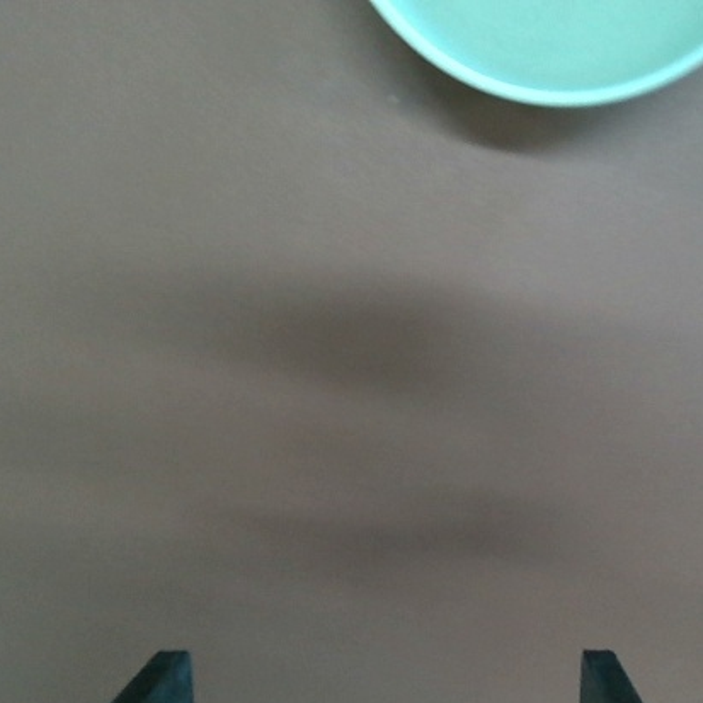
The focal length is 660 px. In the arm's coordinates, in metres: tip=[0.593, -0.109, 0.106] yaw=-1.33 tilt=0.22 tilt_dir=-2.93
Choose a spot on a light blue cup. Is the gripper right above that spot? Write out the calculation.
Light blue cup: pixel (538, 51)
Where the gripper would land: (404, 484)
Gap right in the image ≈ 0.049 m
Gap up in the image ≈ 0.157 m
Image right, in the arm's axes = (cos(yaw), sin(yaw)) = (cos(-1.33), sin(-1.33)) = (0.238, -0.971)
Image up, in the arm's axes = (-sin(yaw), cos(yaw)) = (0.971, 0.238)
Move = gap right × image right + gap up × image up = 0.049 × (0.238, -0.971) + 0.157 × (0.971, 0.238) = (0.164, -0.010) m
New position = tip + move = (0.593, -0.109) + (0.164, -0.010) = (0.757, -0.119) m
Distance to move = √(0.164² + (-0.010)²) = 0.164 m
Lined up (within 0.02 m)? 0.164 ≥ 0.02, so no
